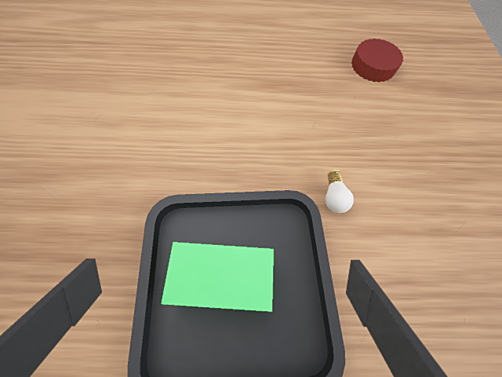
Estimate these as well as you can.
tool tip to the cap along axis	8.5 in
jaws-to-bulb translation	right 3.3 in, up 0.2 in and forward 3.9 in
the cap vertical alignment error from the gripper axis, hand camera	up 4.9 in
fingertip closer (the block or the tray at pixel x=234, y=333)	the block
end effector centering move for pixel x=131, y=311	left 3.0 in and down 2.9 in
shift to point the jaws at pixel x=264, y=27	right 1.3 in and up 6.8 in
